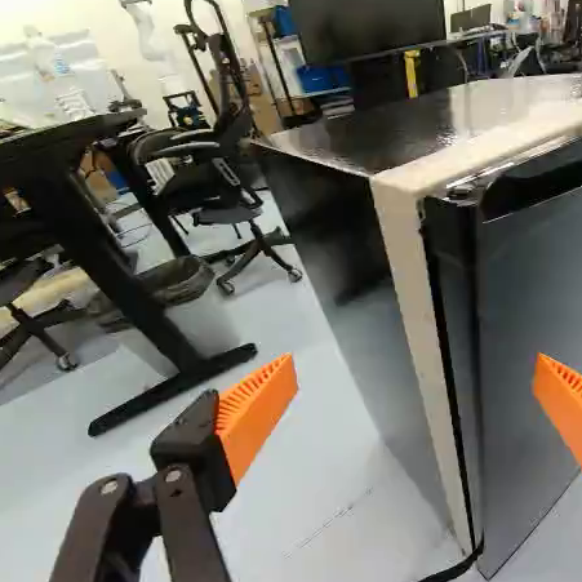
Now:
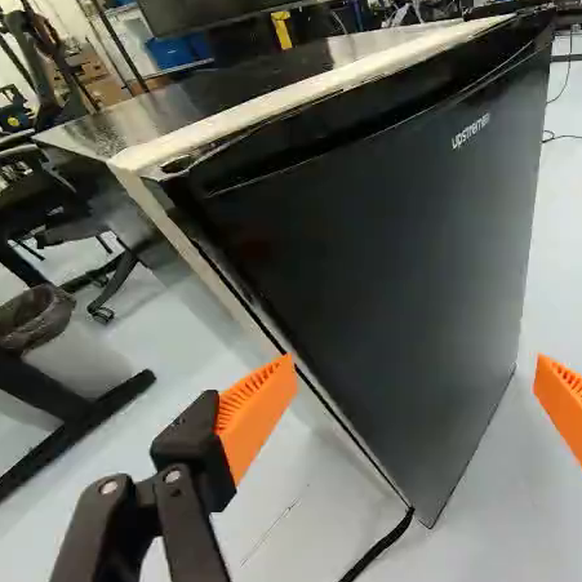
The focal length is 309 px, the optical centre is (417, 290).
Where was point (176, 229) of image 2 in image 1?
[415, 242]
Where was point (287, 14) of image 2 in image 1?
[417, 53]
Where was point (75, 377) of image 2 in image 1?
[198, 336]
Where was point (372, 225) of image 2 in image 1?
[568, 261]
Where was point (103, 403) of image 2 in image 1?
[213, 363]
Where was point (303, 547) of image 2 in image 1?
[357, 554]
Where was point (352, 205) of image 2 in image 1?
[563, 240]
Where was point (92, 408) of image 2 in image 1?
[203, 365]
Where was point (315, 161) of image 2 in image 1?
[556, 197]
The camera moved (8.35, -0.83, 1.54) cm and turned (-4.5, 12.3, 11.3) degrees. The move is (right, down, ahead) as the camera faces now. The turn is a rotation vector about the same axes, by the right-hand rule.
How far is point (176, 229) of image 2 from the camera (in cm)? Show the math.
In image 1: (415, 242)
Lens distortion: small
Corrected for the turn = (415, 242) rotated by (4.5, -12.3, -11.3) degrees = (335, 223)
Shift in x = 335 - 176 = 159 px
Pixels from centre = 335 - 417 = -82 px
Depth = (focal length * move right - pixels from centre * move ahead) / shift = (309 * 8.35 - (-82) * 1.54) / 159 = (2580.15 - (-126.28)) / 159 = 2706.43 / 159 = 17.0 cm
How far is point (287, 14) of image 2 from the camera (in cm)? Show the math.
In image 1: (417, 53)
Lens distortion: small
Corrected for the turn = (417, 53) rotated by (4.5, -12.3, -11.3) degrees = (293, 13)
Shift in x = 293 - 287 = 6 px, too small to triangulate
Depth ≈ 339.9 cm
